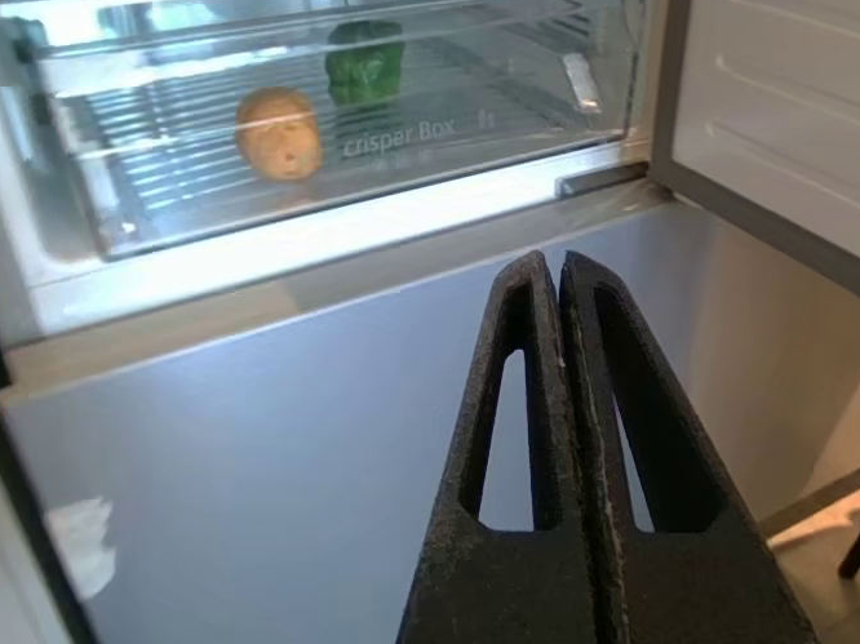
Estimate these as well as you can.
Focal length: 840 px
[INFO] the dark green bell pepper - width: 2 in
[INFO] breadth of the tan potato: 2 in
